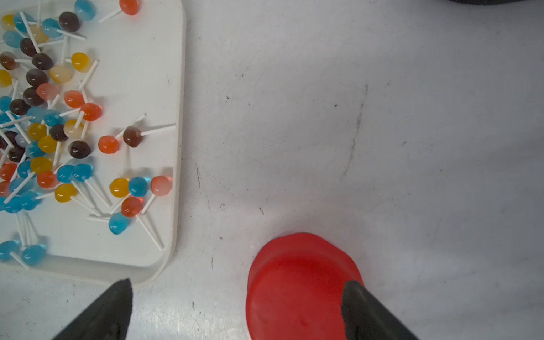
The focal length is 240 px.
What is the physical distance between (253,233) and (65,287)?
17.0 centimetres

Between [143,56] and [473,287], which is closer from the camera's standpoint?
[473,287]

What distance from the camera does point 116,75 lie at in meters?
0.18

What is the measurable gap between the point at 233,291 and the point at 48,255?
165 millimetres

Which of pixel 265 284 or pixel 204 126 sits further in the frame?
pixel 204 126

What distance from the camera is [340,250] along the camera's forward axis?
158mm

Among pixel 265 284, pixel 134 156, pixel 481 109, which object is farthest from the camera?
pixel 134 156

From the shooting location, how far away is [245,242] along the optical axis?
0.548ft

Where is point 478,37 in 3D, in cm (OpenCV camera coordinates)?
(11.9, -7.3, 15.7)

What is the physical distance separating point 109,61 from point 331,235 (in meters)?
0.21

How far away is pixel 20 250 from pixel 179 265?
155mm

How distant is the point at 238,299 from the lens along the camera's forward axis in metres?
0.17

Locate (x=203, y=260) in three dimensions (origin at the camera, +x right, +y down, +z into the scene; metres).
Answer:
(-0.050, 0.060, 0.170)

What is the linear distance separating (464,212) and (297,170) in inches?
3.69

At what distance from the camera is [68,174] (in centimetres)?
17.2

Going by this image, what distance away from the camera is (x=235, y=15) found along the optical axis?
6.83 inches

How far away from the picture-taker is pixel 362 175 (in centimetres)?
16.1

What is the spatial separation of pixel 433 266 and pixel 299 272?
0.263 feet

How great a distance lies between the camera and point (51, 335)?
182 mm

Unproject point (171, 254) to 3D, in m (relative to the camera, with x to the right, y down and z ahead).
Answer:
(-0.071, 0.055, 0.162)

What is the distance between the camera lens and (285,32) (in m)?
0.17

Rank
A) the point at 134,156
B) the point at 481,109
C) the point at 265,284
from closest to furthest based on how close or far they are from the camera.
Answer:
the point at 265,284, the point at 481,109, the point at 134,156

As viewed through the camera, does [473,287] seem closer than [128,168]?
Yes
